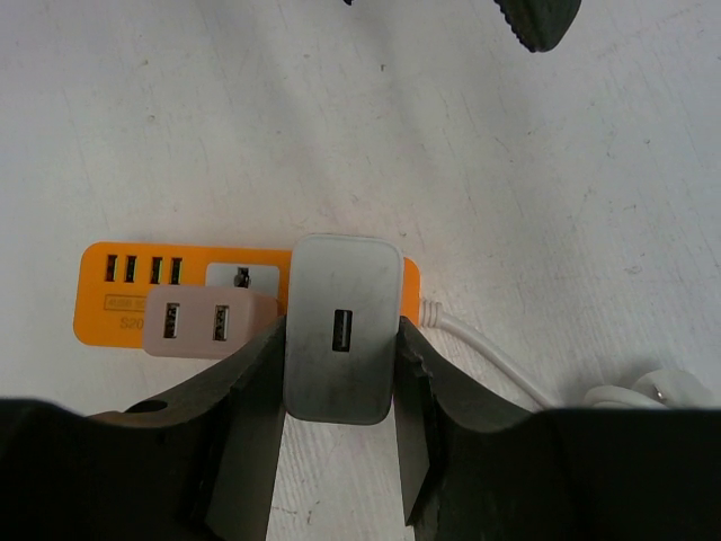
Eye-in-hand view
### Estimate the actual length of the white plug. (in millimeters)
52 mm

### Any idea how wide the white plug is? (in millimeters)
31 mm

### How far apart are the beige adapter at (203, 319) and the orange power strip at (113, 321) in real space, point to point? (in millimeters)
75 mm

